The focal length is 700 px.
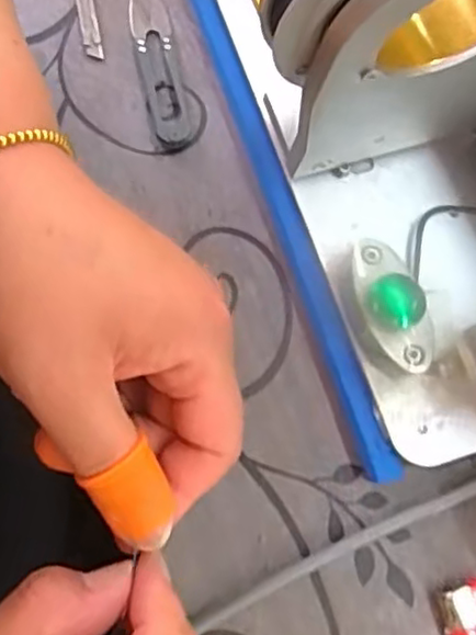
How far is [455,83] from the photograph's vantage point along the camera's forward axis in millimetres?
290

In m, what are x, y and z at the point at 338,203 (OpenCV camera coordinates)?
(0.049, -0.059, 0.355)

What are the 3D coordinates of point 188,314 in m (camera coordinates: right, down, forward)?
(-0.016, -0.002, 0.216)

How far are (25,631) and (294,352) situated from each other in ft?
0.601

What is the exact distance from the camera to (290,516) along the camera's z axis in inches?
13.74

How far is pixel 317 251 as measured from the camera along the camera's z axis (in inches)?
13.78

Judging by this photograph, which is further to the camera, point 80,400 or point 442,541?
point 442,541

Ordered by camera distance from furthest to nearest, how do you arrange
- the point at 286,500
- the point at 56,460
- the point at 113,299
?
the point at 286,500, the point at 56,460, the point at 113,299

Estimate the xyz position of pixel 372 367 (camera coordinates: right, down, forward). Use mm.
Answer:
(59, 19, 344)

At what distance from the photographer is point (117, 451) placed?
216 mm

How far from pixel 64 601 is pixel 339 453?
169 millimetres

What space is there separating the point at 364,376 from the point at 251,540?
0.089 m

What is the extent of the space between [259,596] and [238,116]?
0.747ft

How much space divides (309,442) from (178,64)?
212 mm

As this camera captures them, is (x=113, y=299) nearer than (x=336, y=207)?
Yes

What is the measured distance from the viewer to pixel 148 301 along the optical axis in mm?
210

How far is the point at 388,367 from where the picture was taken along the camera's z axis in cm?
34.2

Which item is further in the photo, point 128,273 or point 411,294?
point 411,294

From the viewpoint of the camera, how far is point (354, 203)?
355 mm

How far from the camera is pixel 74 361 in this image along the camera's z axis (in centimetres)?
20.6

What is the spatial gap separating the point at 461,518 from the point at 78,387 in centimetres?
21.8

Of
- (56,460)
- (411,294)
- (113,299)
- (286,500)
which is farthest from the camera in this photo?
(286,500)

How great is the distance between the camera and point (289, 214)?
14.23 inches
